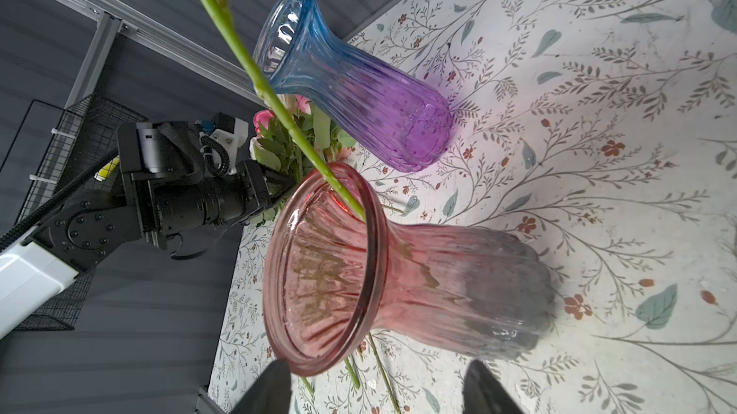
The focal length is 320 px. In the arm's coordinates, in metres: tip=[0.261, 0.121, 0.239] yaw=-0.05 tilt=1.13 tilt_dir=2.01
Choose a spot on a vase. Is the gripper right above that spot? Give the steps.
Vase: at (385, 107)
Going straight down, the gripper lands at: (588, 367)
Error right in the picture ≈ -0.097 m
Error up in the picture ≈ 0.226 m
Picture right, in the arm's axes = (cos(yaw), sin(yaw)) = (cos(-0.05), sin(-0.05)) = (0.999, -0.050)
Picture up, in the arm's axes = (-sin(yaw), cos(yaw)) = (0.050, 0.999)
Move = error right × picture right + error up × picture up = -0.097 × (0.999, -0.050) + 0.226 × (0.050, 0.999) = (-0.086, 0.231) m
Goal = tip + move = (0.261, 0.121) + (-0.086, 0.231) = (0.175, 0.352) m
Distance to move = √((-0.086)² + 0.231²) = 0.246 m
Lined up (within 0.02 m)? 0.246 ≥ 0.02, so no
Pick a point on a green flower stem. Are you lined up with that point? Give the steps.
Green flower stem: at (394, 401)
Going straight down, the gripper lands at: (588, 367)
Error right in the picture ≈ -0.202 m
Error up in the picture ≈ -0.031 m
Picture right, in the arm's axes = (cos(yaw), sin(yaw)) = (cos(-0.05), sin(-0.05)) = (0.999, -0.050)
Picture up, in the arm's axes = (-sin(yaw), cos(yaw)) = (0.050, 0.999)
Move = error right × picture right + error up × picture up = -0.202 × (0.999, -0.050) + (-0.031) × (0.050, 0.999) = (-0.203, -0.021) m
Goal = tip + move = (0.261, 0.121) + (-0.203, -0.021) = (0.058, 0.100) m
Distance to move = √((-0.203)² + (-0.021)²) = 0.204 m
Lined up (within 0.02 m)? 0.204 ≥ 0.02, so no
